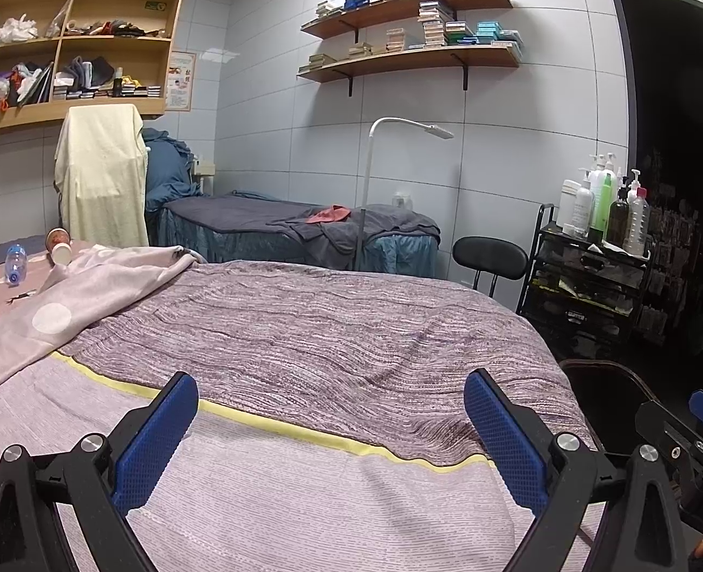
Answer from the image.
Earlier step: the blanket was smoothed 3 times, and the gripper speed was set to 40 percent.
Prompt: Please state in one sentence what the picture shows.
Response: The picture shows a tiled room seen from behind two blue-padded gripper fingers, with a cloth-covered surface in front and a bed, shelves and a cart of bottles beyond it.

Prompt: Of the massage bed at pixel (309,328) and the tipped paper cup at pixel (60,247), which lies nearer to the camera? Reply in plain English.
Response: That's the massage bed.

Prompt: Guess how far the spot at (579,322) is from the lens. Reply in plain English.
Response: About 737 mm.

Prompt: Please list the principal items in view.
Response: Blankets, bed, paper cup, floor lamp, black seat, shelves, bottles, cart.

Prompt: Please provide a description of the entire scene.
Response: A large surface covered with a patterned purple-grey cloth fills the foreground, with a pink spotted blanket lying at its left and blue-padded gripper fingers at the bottom of the view. Behind it are a bed with dark covers and a blue skirt, a white floor lamp and a black seat. Wooden shelves holding various items are mounted on the pale tiled walls, and a black cart topped with bottles stands at the right.

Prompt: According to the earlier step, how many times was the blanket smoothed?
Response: The blanket was smoothed 3 times.

